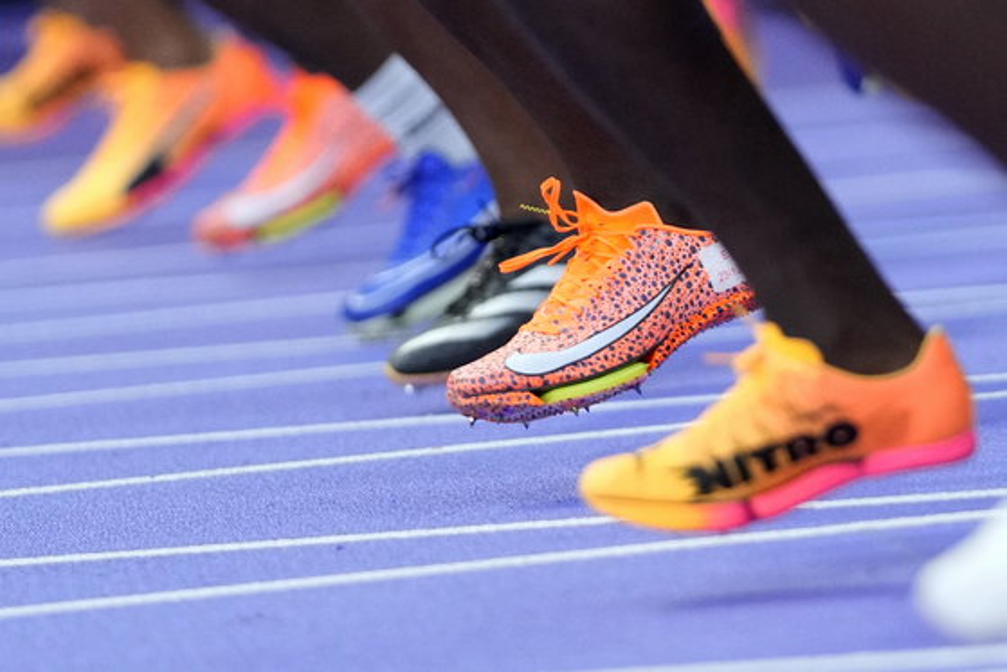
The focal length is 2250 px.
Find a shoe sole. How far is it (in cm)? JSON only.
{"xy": [784, 492], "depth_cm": 142.6}
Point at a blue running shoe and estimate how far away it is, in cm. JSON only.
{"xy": [427, 245], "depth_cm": 213.8}
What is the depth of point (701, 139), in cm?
140.1
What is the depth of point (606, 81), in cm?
140.8
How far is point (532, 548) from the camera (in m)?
1.522
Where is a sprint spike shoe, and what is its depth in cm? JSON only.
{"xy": [789, 438], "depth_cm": 141.9}
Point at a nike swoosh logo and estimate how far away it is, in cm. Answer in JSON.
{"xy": [586, 345], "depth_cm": 166.4}
